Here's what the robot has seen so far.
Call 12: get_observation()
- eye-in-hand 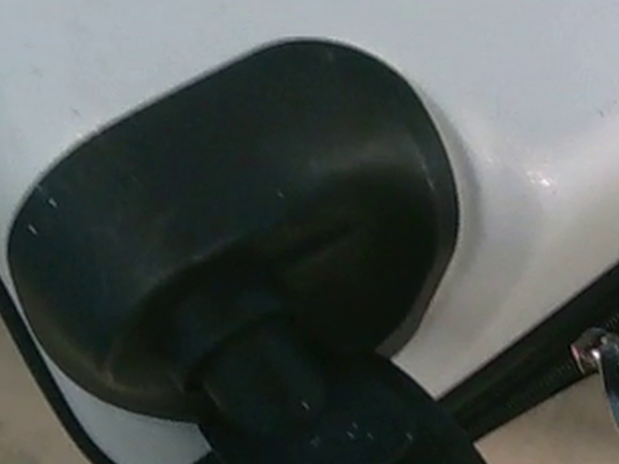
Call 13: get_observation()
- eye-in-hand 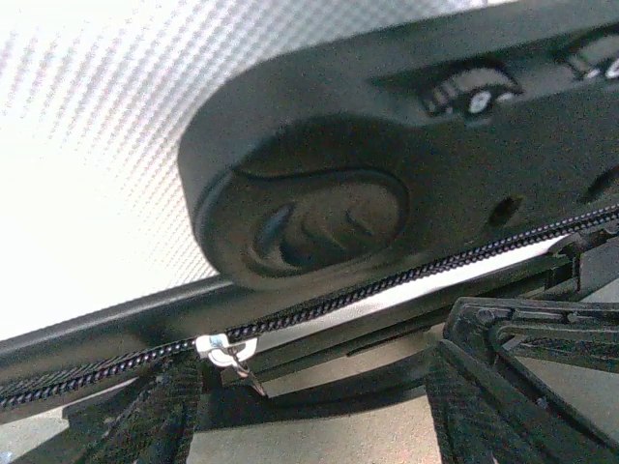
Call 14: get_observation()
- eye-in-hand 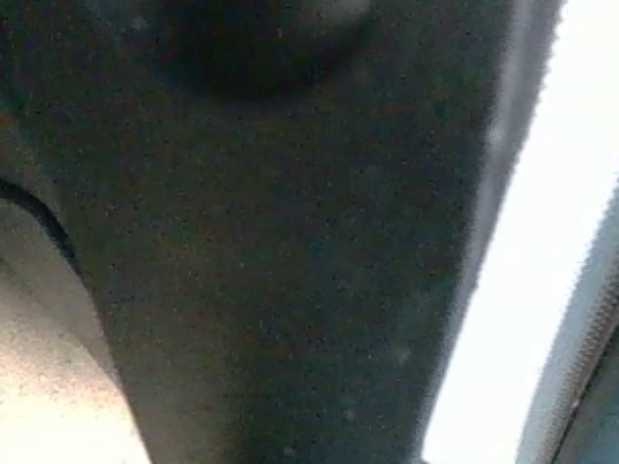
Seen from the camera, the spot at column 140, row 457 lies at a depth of 169 millimetres.
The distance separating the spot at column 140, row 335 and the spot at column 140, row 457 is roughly 122 millimetres.
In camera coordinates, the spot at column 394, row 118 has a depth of 41 millimetres.
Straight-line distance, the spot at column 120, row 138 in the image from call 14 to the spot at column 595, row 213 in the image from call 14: 49 millimetres.
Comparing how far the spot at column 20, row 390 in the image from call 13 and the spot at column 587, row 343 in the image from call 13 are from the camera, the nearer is the spot at column 20, row 390 in the image from call 13.
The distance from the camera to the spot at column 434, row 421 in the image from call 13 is 95 millimetres.
